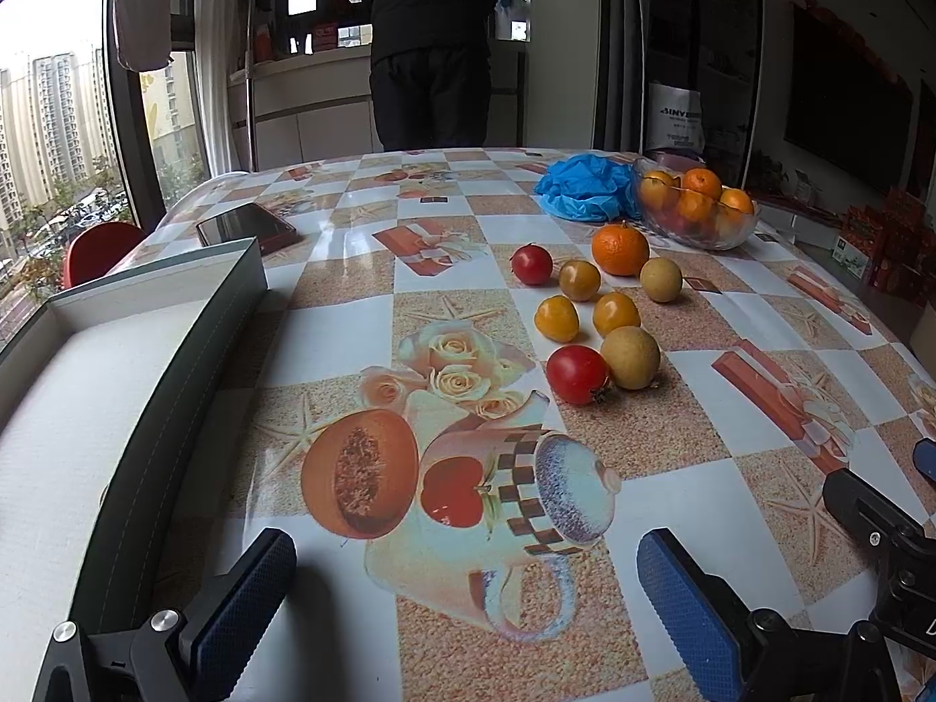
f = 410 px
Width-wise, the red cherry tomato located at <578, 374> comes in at 2.2 centimetres.
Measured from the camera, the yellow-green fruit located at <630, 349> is 14.9 centimetres away.
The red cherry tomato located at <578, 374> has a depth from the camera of 14.5 centimetres.
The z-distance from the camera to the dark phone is 32.3 centimetres.
